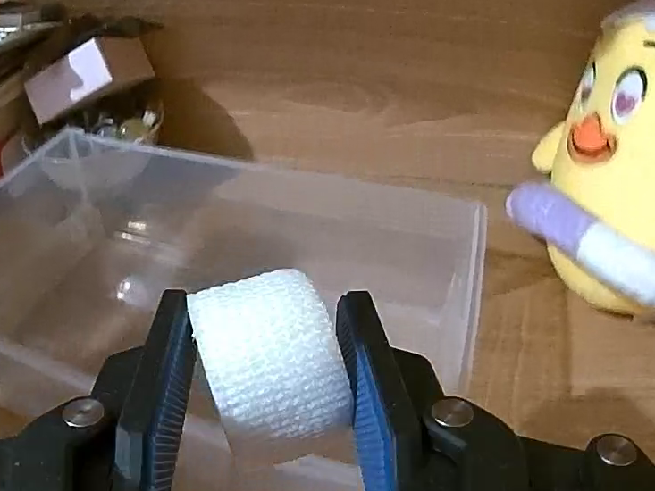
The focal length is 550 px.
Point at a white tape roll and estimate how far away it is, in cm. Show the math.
Pixel: (268, 347)
Endpoints: (209, 385), (338, 348)
Size in the image = √((338 − 209)² + (385 − 348)²) = 134 px
Physical size ≈ 2.4 cm
Distance from the camera = focal length × physical size / size in the image = 550 × 2.4 / 134 = 9.9 cm
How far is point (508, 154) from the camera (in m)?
0.384
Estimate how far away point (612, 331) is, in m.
0.267
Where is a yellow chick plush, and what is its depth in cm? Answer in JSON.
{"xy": [650, 206], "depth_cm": 21.6}
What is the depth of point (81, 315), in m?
0.304
